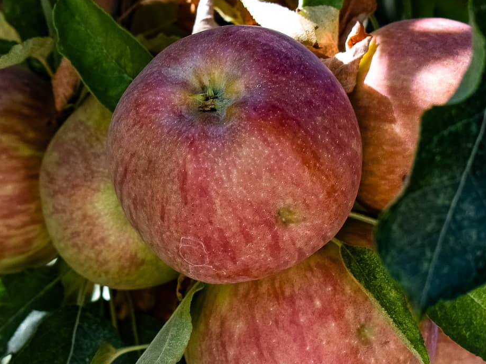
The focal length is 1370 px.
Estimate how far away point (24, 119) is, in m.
0.514
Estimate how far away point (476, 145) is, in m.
0.352
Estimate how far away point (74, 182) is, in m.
0.472
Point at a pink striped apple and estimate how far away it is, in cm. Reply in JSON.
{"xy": [234, 154], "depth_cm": 39.3}
